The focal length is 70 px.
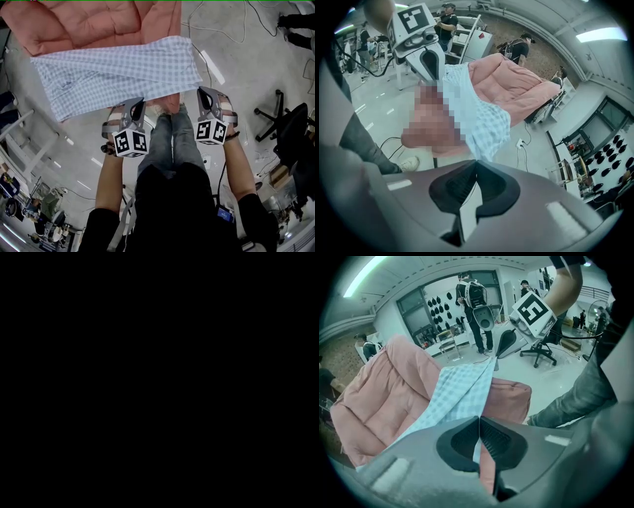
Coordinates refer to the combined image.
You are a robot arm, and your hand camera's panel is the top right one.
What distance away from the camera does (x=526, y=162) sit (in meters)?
0.95

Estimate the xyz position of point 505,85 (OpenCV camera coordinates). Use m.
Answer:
(0.196, -0.281, 0.504)

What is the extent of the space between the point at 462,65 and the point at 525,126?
5.970 feet

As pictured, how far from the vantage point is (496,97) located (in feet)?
1.65

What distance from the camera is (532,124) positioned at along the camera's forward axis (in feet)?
6.66

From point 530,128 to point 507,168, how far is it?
85.20 inches

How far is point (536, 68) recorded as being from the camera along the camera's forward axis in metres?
1.66

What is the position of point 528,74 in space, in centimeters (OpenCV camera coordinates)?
(33.5, -33.5, 39.3)

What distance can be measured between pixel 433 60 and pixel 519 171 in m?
0.28

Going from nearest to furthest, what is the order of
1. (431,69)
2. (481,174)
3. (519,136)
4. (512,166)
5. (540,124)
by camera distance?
1. (481,174)
2. (431,69)
3. (512,166)
4. (519,136)
5. (540,124)

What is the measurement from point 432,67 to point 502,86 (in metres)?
0.50

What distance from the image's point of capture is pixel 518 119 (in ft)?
0.90

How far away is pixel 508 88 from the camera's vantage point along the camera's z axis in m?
0.49

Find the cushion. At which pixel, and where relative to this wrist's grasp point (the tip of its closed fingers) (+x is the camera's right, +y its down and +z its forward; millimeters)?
[515, 89], offset (255, -285, 343)

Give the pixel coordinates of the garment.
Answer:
(484, 126)

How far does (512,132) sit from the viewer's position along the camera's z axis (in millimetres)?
1301

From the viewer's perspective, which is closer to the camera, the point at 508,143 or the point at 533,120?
the point at 508,143

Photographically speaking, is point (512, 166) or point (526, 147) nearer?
point (512, 166)

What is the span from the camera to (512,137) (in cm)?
119.3
